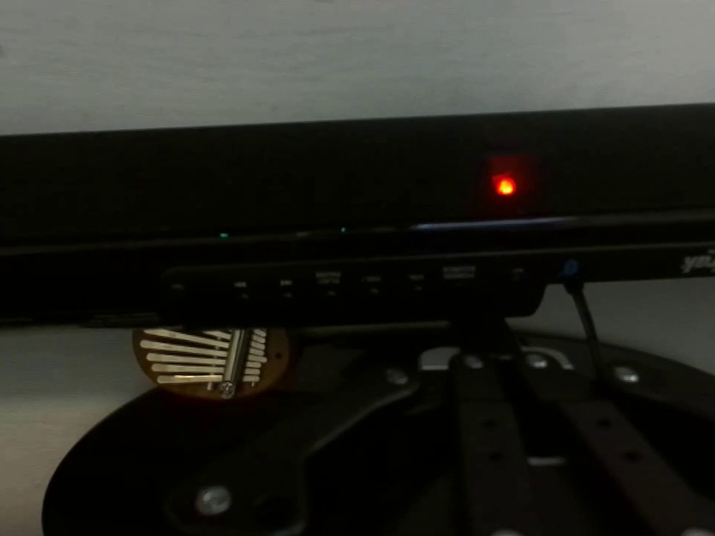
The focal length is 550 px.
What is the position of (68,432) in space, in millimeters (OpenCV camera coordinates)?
(-145, 82, 279)

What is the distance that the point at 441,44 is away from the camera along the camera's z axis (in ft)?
0.72

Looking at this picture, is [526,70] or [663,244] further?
[526,70]

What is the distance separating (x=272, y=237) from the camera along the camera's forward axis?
0.16 metres

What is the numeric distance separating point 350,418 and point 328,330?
14.9 cm

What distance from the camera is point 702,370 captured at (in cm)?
25.7

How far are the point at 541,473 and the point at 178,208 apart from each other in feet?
0.41

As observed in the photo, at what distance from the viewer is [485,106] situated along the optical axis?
227 millimetres

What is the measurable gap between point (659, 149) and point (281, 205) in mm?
121

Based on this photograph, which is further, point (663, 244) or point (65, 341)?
point (65, 341)

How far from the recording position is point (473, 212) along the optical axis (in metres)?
0.16

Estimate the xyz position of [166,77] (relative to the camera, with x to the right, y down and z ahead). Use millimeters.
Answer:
(-79, -79, 229)

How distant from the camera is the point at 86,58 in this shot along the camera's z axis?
22.8cm

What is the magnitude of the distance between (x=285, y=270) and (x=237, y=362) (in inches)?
3.34

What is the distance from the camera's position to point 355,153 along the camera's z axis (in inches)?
7.08

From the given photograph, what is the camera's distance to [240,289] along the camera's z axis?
0.16 meters

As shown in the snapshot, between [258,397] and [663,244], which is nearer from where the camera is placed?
[663,244]
